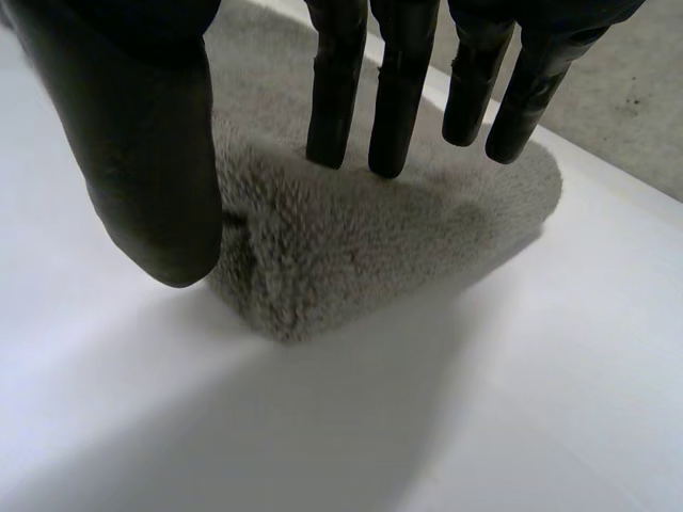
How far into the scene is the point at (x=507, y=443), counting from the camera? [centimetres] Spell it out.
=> twenty-three centimetres
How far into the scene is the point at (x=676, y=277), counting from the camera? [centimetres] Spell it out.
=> thirty-seven centimetres
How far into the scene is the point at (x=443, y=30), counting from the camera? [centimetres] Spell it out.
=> sixty-six centimetres
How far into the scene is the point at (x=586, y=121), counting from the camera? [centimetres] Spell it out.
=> fifty-seven centimetres
